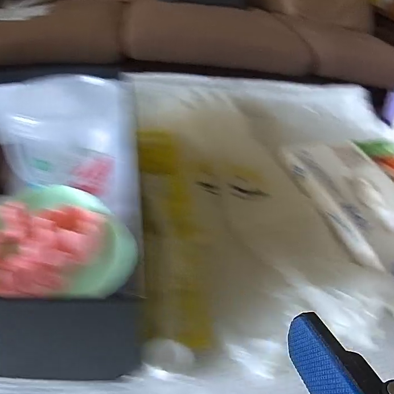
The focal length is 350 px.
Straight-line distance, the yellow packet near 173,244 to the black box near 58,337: 167 millimeters.
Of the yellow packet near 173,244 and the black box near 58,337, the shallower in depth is the black box.
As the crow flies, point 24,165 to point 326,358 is 294 millimeters.
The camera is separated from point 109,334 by 167 millimeters.
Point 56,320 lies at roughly 150 millimeters from the camera.
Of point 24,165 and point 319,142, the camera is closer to point 24,165.
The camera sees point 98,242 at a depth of 252 millimeters.
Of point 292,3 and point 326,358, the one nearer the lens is point 326,358.
